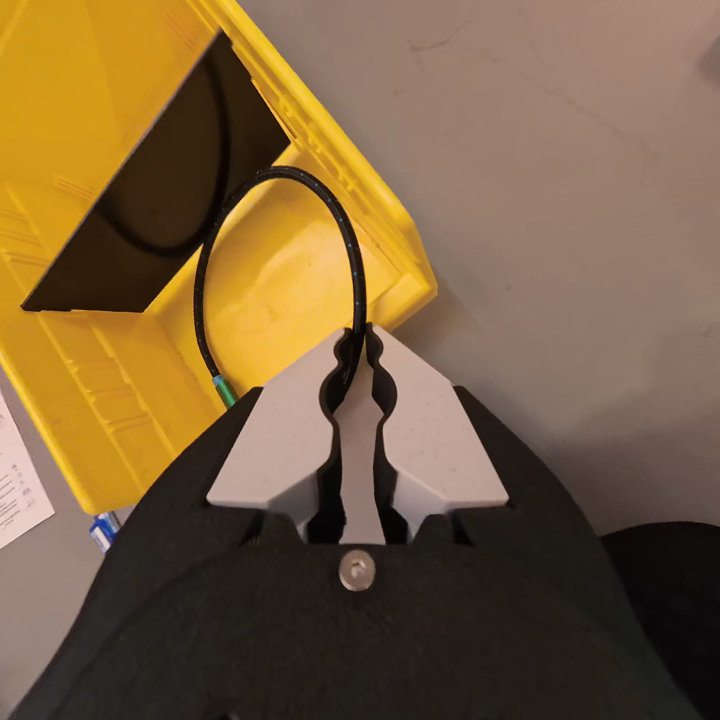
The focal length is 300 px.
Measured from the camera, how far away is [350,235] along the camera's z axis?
0.433 feet

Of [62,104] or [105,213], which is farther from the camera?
[62,104]

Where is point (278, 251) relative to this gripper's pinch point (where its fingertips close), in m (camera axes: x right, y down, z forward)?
(-0.060, -0.065, 0.071)

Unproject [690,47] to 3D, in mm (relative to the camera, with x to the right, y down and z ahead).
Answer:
(170, -160, 155)

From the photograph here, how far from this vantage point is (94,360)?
20.3 cm

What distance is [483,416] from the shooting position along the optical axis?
84 millimetres

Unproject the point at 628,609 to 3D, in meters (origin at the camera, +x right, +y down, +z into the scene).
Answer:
(0.043, 0.040, 0.048)

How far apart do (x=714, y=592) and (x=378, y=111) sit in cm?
33.4

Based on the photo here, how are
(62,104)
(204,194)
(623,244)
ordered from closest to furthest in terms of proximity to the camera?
1. (623,244)
2. (204,194)
3. (62,104)

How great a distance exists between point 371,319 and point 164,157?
147mm

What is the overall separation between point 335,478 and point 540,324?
0.548ft

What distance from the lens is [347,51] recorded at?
0.673 feet

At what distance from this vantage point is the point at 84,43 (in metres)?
0.205

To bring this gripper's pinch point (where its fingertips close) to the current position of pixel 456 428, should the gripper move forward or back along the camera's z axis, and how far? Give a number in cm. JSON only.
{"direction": "back", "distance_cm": 7.2}

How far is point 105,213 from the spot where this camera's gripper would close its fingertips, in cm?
16.3

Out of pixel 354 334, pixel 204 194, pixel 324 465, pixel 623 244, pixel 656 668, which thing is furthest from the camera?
pixel 204 194

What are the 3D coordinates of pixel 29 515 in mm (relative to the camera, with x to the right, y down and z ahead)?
(-392, 184, 358)

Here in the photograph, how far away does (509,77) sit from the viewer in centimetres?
17.9

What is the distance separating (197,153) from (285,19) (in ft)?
0.442

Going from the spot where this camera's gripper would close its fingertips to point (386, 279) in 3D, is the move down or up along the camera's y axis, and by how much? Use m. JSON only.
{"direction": "up", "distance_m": 0.038}

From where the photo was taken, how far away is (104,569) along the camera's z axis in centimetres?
5.3

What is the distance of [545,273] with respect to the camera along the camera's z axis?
18.1 centimetres

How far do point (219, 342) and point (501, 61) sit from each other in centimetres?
26.5

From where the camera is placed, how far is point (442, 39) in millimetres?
188

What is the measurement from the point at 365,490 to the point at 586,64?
293mm

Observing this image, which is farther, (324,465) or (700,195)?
(700,195)

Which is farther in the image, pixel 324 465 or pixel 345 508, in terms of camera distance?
pixel 345 508
